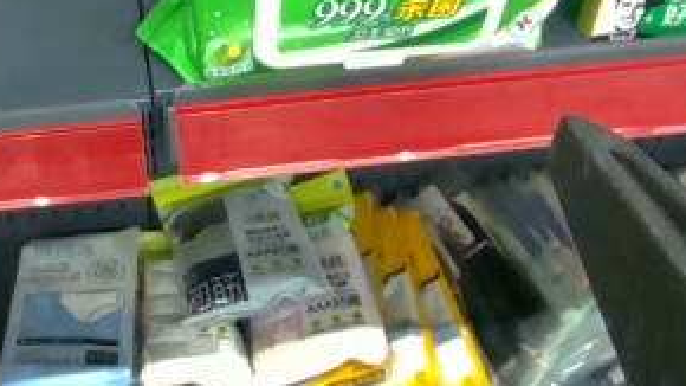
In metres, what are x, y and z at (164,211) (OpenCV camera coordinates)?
(-0.187, 0.020, 0.791)

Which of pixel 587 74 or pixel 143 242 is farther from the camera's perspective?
pixel 143 242

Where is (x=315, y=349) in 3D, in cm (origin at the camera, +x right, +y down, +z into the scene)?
(-2.9, 14.9, 75.1)

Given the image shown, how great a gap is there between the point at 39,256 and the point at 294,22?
0.515 metres

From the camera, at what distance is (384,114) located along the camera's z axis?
1.305 ft

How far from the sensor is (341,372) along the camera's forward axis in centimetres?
76.7

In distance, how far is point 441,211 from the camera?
92.8cm

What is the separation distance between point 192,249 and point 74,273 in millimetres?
123

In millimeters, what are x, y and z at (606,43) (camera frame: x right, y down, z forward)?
(133, -77, 428)

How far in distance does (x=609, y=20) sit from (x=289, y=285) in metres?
0.382

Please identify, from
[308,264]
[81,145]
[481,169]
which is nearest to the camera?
[81,145]

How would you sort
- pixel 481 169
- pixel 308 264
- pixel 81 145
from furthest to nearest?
1. pixel 481 169
2. pixel 308 264
3. pixel 81 145

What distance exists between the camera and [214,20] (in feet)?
1.109

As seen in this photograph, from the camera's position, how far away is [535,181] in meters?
0.959

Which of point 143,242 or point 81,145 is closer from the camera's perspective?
point 81,145

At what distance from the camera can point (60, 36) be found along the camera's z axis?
15.82 inches

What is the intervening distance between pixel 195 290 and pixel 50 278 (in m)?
0.150

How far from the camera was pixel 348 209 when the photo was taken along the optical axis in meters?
0.831

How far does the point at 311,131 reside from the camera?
0.389m

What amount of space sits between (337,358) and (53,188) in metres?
0.448

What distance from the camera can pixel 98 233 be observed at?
805mm

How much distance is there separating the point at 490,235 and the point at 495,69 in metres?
0.536

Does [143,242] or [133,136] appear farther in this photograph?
[143,242]
